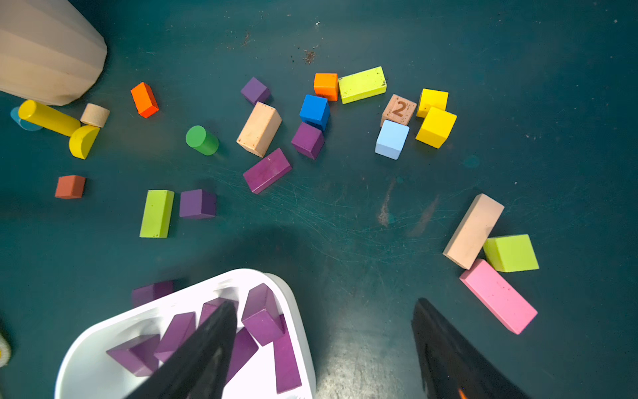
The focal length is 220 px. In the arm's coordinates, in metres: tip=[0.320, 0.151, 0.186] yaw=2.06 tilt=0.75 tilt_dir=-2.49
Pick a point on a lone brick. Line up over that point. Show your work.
Lone brick: pixel (154, 291)
Going straight down, the gripper lands at: (342, 280)
Error right in the image ≈ -0.223 m
Error up in the image ≈ -0.015 m
Image right, in the arm's axes = (cos(yaw), sin(yaw)) = (cos(2.06), sin(2.06)) = (-0.470, 0.883)
Image up, in the arm's axes = (-sin(yaw), cos(yaw)) = (-0.883, -0.470)
Move = error right * image right + error up * image up = -0.223 * (-0.470, 0.883) + (-0.015) * (-0.883, -0.470) = (0.118, -0.190) m
Target = tip + move = (0.320, 0.151) + (0.118, -0.190) = (0.438, -0.039) m
Length of the move = sqrt(0.118^2 + (-0.190)^2) = 0.224 m
Lined up before the move (within 0.02 m)? 0.224 >= 0.02, so no
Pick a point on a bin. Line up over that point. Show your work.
Bin: pixel (90, 362)
Going straight down, the gripper lands at: (342, 280)
Error right in the image ≈ -0.266 m
Error up in the image ≈ -0.078 m
Image right, in the arm's axes = (cos(yaw), sin(yaw)) = (cos(2.06), sin(2.06)) = (-0.470, 0.883)
Image up, in the arm's axes = (-sin(yaw), cos(yaw)) = (-0.883, -0.470)
Move = error right * image right + error up * image up = -0.266 * (-0.470, 0.883) + (-0.078) * (-0.883, -0.470) = (0.194, -0.198) m
Target = tip + move = (0.320, 0.151) + (0.194, -0.198) = (0.514, -0.047) m
Length of the move = sqrt(0.194^2 + (-0.198)^2) = 0.277 m
Lined up before the move (within 0.02 m)? 0.277 >= 0.02, so no
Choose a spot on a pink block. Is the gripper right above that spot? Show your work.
Pink block: pixel (499, 296)
Going straight down, the gripper lands at: (342, 280)
Error right in the image ≈ 0.155 m
Error up in the image ≈ -0.010 m
Image right, in the arm's axes = (cos(yaw), sin(yaw)) = (cos(2.06), sin(2.06)) = (-0.470, 0.883)
Image up, in the arm's axes = (-sin(yaw), cos(yaw)) = (-0.883, -0.470)
Move = error right * image right + error up * image up = 0.155 * (-0.470, 0.883) + (-0.010) * (-0.883, -0.470) = (-0.064, 0.142) m
Target = tip + move = (0.320, 0.151) + (-0.064, 0.142) = (0.256, 0.293) m
Length of the move = sqrt((-0.064)^2 + 0.142^2) = 0.156 m
Lined up (within 0.02 m)? 0.156 >= 0.02, so no
